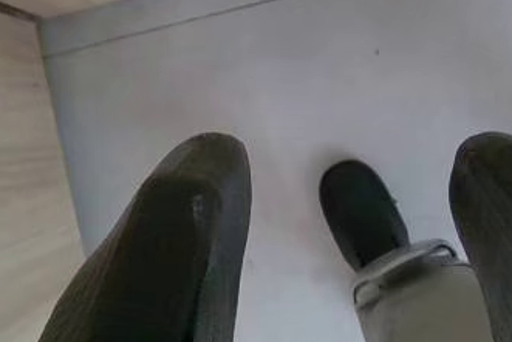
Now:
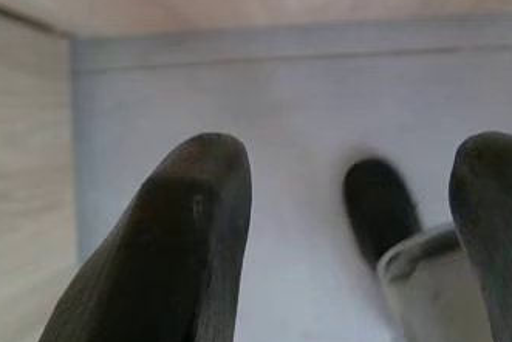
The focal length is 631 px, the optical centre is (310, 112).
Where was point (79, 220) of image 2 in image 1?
[77, 200]
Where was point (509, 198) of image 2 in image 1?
on the gripper
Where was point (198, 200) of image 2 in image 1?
on the gripper
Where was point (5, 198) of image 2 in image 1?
out of view
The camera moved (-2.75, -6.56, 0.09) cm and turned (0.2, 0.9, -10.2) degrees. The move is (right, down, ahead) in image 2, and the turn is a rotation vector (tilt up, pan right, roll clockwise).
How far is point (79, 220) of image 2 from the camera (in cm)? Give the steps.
Same point in image 1: (77, 200)
Lens distortion: small
Without the rotation = (77, 200) rotated by (-0.2, -0.9, 10.2) degrees = (53, 159)
Disparity in y = 159 - 220 = -61 px
Pixels from centre = 159 - 112 = 47 px
Depth = (focal length * move down - pixels from centre * move ahead) / disparity = (631 * (-6.56) - 47 * 0.09) / (-61) = (-4139.36 - 4.23) / (-61) = -4143.59 / (-61) = 67.9 cm
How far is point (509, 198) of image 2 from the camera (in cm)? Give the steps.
Same point in image 1: it moves with the camera, so can't triangulate
Depth ≈ 7.9 cm
